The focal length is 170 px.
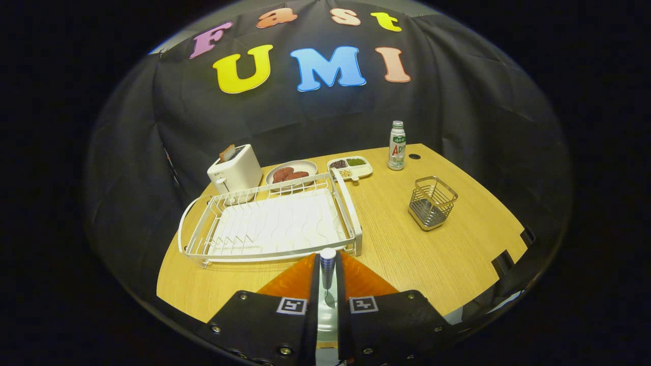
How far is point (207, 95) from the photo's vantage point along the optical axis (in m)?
0.521

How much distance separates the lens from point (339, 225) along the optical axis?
381mm

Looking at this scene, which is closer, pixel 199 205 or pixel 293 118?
pixel 199 205

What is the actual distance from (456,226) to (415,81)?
37.62 inches

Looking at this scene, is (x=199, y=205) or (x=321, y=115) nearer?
(x=199, y=205)

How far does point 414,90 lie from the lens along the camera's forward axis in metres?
0.726

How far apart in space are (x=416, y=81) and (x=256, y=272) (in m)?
1.232

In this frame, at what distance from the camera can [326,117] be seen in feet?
2.478

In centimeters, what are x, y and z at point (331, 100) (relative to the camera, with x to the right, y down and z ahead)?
(0.8, -50.0, 71.1)

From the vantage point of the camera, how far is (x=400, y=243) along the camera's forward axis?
1.023 ft

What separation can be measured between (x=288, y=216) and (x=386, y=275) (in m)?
0.292

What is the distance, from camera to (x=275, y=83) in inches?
23.64

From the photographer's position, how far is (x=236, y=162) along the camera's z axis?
449mm

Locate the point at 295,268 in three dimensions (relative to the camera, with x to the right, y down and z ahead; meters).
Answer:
(-0.026, 0.069, 0.112)

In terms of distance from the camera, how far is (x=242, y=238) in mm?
374

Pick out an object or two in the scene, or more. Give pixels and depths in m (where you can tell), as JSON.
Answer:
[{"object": "wire basket", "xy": [432, 202]}, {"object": "spoon", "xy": [327, 267]}, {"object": "white dish rack", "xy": [274, 218], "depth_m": 0.425}]

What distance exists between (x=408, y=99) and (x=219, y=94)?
1.019 metres

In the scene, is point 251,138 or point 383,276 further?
point 251,138
